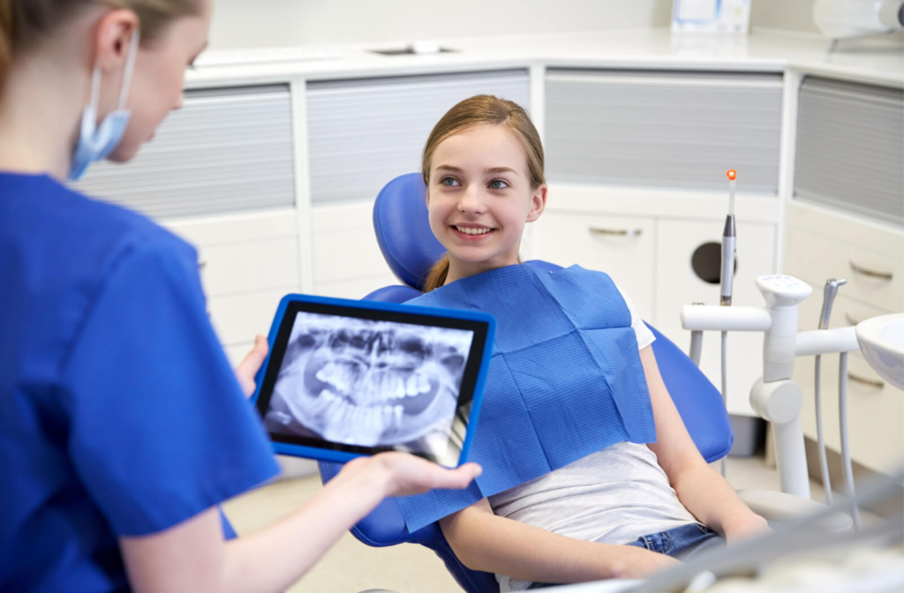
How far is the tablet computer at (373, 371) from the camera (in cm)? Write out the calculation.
Edges: (255, 378), (485, 378)
Real size ≈ 23.3 cm
Size in the image = 485 - 255 = 230 px
Focal length ≈ 960 px
Distance = focal length * real size / size in the image = 960 * 23.3 / 230 = 97.3 cm
